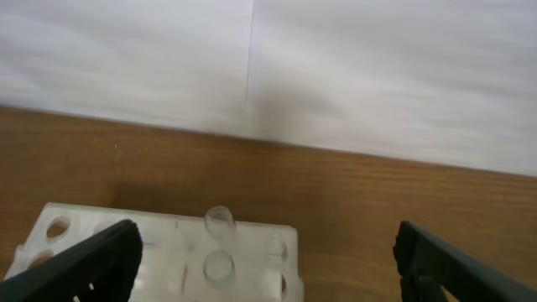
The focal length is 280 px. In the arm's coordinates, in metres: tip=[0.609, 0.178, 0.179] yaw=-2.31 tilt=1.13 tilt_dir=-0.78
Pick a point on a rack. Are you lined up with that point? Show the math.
Rack: at (164, 252)
Where the gripper would land if it went straight down: (251, 290)
Gap right in the image ≈ -0.061 m
Gap up in the image ≈ 0.020 m
Image right, in the arm's axes = (cos(yaw), sin(yaw)) = (cos(-2.31), sin(-2.31)) = (-0.674, -0.739)
Image up, in the arm's axes = (-sin(yaw), cos(yaw)) = (0.739, -0.674)
Move = gap right * image right + gap up * image up = -0.061 * (-0.674, -0.739) + 0.020 * (0.739, -0.674) = (0.056, 0.032) m
Target = tip + move = (0.609, 0.178) + (0.056, 0.032) = (0.665, 0.210) m
Length of the move = sqrt(0.056^2 + 0.032^2) = 0.064 m
Lined up (within 0.02 m)? 0.064 >= 0.02, so no
